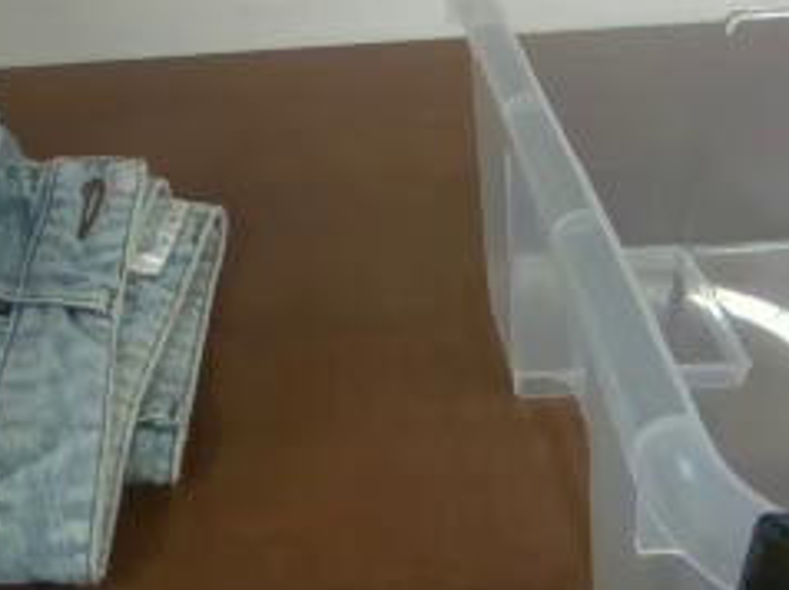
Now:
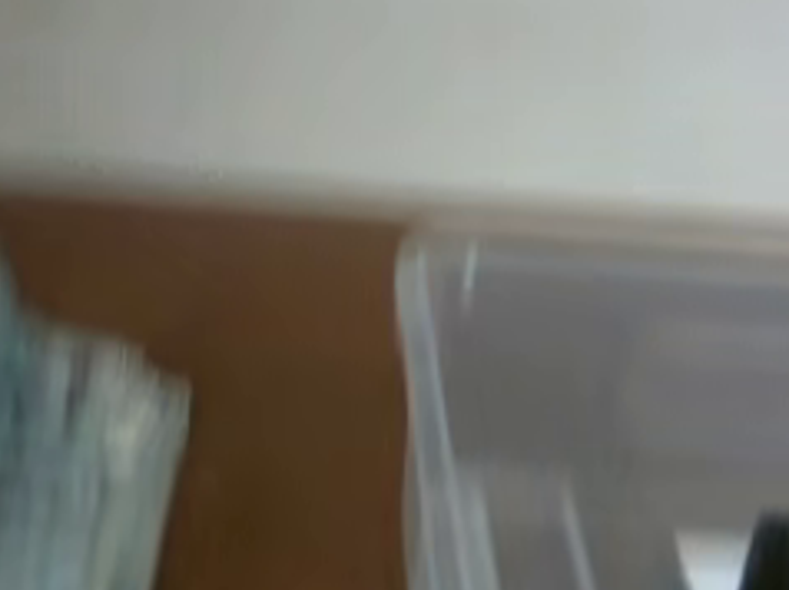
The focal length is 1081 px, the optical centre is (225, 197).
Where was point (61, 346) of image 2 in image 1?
[72, 160]
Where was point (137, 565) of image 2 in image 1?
[178, 360]
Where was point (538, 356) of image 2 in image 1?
[629, 52]
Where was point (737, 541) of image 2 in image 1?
out of view
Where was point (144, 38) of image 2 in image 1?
out of view
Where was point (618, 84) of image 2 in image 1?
out of view
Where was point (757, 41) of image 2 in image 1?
out of view
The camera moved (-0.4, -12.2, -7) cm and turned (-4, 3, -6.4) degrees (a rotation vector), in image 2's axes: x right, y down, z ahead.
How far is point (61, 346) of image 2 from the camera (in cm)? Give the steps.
Same point in image 1: (72, 160)
Lens distortion: small
Corrected for the turn = (72, 160) rotated by (4, -3, 6.4) degrees = (22, 63)
Disparity in y = 63 − 346 = -283 px
Pixels from centre = 63 − 197 = -134 px
Depth = (focal length × move down − pixels from centre × move ahead) / disparity = (1081 × (-12.2) − (-134) × (-7)) / (-283) = (-13188.2 − 938) / (-283) = -14126.2 / (-283) = 49.9 cm
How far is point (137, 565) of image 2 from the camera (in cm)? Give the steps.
Same point in image 1: (178, 360)
Lens distortion: small
Corrected for the turn = (178, 360) rotated by (4, -3, 6.4) degrees = (108, 275)
Disparity in y = 275 − 565 = -290 px
Pixels from centre = 275 − 197 = 78 px
Depth = (focal length × move down − pixels from centre × move ahead) / disparity = (1081 × (-12.2) − 78 × (-7)) / (-290) = (-13188.2 − (-546)) / (-290) = -12642.2 / (-290) = 43.6 cm
